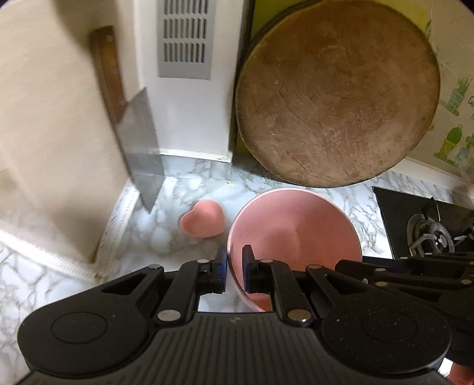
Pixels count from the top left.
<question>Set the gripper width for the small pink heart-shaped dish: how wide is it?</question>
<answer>7.6 cm</answer>
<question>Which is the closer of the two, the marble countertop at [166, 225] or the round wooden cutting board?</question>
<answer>The round wooden cutting board, it seems.</answer>
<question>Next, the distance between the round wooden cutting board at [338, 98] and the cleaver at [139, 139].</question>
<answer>Best guess: 29.7 cm.</answer>
